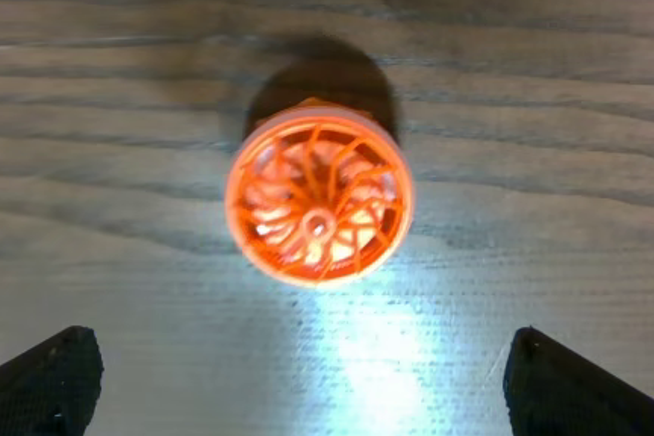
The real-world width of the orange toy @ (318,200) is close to 5.0 cm.
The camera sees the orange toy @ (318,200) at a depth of 13.0 cm.
